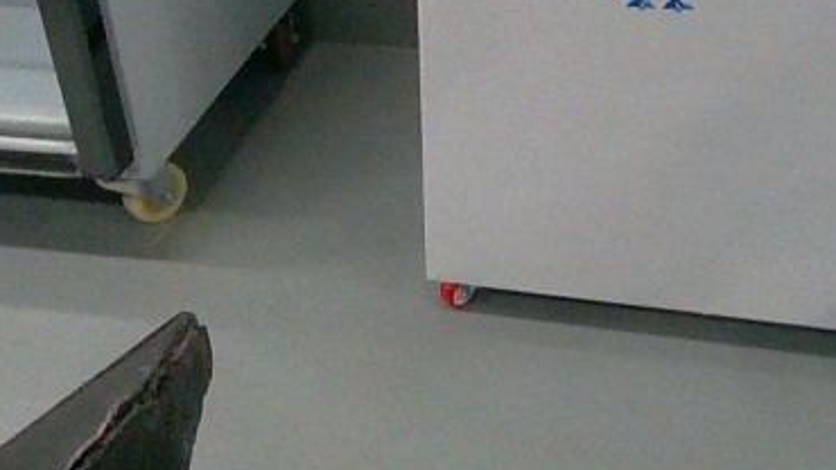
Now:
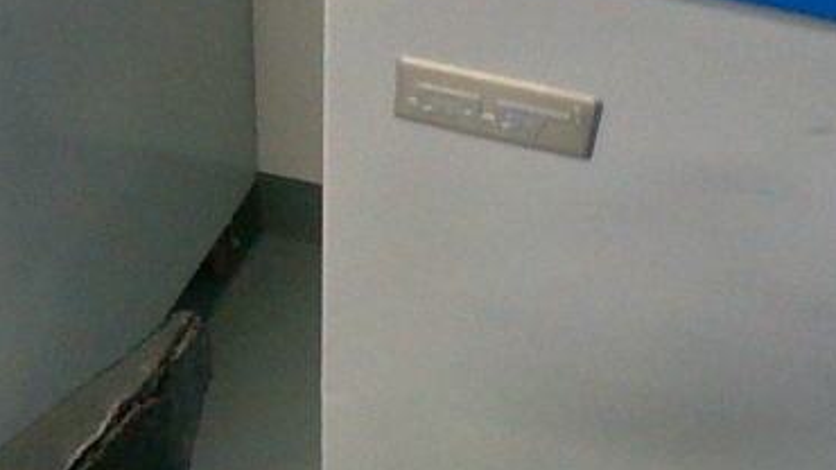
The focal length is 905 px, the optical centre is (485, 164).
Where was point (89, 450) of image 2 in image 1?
on the gripper
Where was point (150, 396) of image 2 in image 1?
on the gripper
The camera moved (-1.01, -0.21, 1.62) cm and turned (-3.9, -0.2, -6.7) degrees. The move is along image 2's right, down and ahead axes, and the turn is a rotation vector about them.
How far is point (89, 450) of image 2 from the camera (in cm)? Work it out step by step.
Match in image 1: it moves with the camera, so can't triangulate
Depth by eye: about 7.5 cm
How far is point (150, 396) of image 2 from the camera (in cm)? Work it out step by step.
Match in image 1: it moves with the camera, so can't triangulate
Depth by eye: about 8.3 cm
